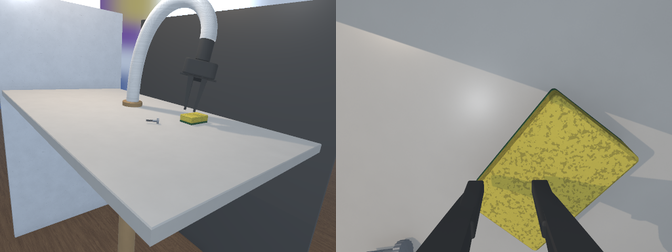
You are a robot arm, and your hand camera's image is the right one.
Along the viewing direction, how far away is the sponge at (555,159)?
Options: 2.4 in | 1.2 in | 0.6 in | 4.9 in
4.9 in
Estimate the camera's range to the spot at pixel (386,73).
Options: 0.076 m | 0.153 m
0.153 m
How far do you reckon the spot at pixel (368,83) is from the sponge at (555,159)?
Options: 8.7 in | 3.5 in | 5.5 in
5.5 in
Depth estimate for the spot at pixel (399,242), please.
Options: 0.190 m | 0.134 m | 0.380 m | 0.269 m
0.190 m
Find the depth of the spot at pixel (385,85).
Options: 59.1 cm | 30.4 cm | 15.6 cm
15.6 cm
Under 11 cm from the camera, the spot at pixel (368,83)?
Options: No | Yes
No
